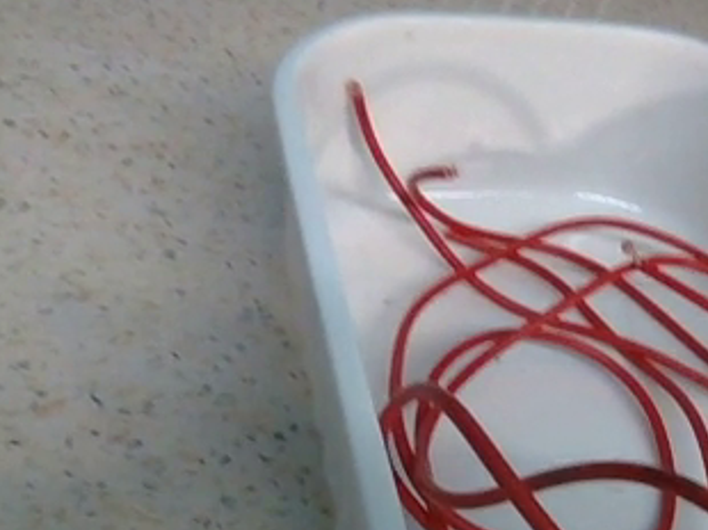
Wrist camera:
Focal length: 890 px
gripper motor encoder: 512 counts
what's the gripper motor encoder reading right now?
512 counts
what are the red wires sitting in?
a white tray
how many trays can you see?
there's one tray.
Estimate the camera's range to the white tray at (336, 357). Use centimeters.
15.3
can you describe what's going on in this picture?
a white tray with rounded corners sits on a pale speckled surface. inside it is a loose tangle of red wires, with a few of their ends sticking out of the loops.
